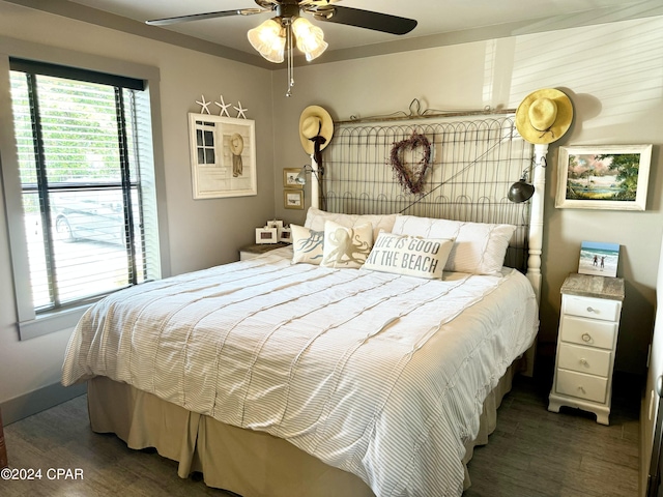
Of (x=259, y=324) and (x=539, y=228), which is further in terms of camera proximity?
(x=539, y=228)

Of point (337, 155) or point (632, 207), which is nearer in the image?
point (632, 207)

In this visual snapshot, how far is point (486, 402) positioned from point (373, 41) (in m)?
2.84

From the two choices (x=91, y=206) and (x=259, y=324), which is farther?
(x=91, y=206)

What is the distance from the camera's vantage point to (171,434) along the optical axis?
2.25m

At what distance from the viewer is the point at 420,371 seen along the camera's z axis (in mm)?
1651

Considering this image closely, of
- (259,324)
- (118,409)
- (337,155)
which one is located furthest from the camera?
(337,155)

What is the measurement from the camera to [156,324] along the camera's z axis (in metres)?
2.20

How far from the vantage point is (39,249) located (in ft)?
9.25

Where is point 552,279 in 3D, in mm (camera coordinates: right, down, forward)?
(1582, 219, 3275)

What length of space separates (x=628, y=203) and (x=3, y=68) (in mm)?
3788

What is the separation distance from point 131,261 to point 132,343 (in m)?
1.29

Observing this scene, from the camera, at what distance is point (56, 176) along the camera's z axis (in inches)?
113

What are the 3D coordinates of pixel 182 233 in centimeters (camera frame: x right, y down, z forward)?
(-118, -12, 362)

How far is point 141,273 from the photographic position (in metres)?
3.47

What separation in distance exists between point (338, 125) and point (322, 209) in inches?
29.9

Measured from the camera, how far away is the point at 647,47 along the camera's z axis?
283cm

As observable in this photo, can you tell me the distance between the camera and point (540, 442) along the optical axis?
2.51 metres

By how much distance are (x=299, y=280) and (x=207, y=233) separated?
1.32 m

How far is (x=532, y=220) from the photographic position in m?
3.18

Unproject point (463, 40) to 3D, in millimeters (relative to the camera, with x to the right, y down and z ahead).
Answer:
(977, -1537, 3389)

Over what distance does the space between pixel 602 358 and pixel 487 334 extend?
39.2 inches

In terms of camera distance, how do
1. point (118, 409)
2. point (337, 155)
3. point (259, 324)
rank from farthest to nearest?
point (337, 155)
point (118, 409)
point (259, 324)
